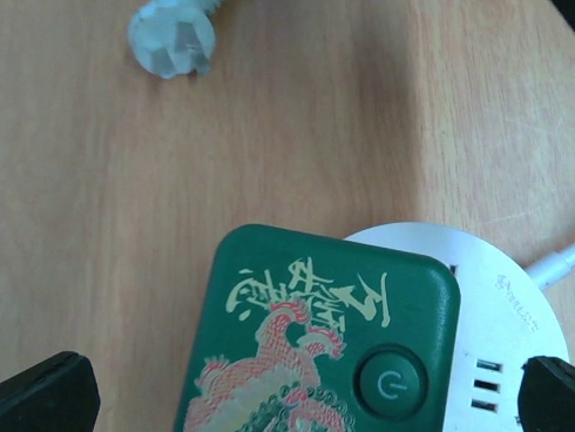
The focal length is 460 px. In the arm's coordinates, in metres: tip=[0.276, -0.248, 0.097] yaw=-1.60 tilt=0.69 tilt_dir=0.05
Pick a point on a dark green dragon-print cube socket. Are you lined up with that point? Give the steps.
Dark green dragon-print cube socket: at (316, 391)
Spot straight below the gripper: (309, 380)
Error right in the picture ≈ 0.001 m
Error up in the picture ≈ -0.002 m
Picture right, in the arm's axes = (cos(yaw), sin(yaw)) = (cos(-1.60), sin(-1.60)) = (-0.029, -1.000)
Picture up, in the arm's axes = (-sin(yaw), cos(yaw)) = (1.000, -0.029)
Move = error right * picture right + error up * picture up = 0.001 * (-0.029, -1.000) + (-0.002) * (1.000, -0.029) = (-0.002, -0.001) m
Goal = tip + move = (0.276, -0.248) + (-0.002, -0.001) = (0.274, -0.249) m
Length of the move = sqrt((-0.002)^2 + (-0.001)^2) = 0.002 m
Lined up (within 0.02 m)? 0.002 < 0.02, so yes
